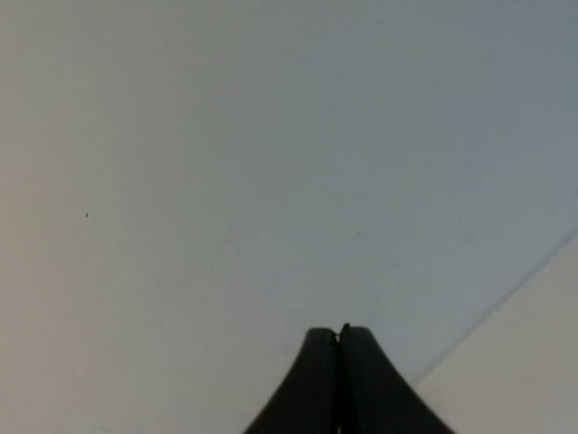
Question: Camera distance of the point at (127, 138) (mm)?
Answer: 557mm

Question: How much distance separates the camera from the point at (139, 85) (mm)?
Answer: 541mm

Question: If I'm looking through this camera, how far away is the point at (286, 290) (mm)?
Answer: 581mm

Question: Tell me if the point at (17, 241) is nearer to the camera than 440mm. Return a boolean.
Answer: false

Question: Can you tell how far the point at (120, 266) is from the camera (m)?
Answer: 0.59m

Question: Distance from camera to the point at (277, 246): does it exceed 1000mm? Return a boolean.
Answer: false

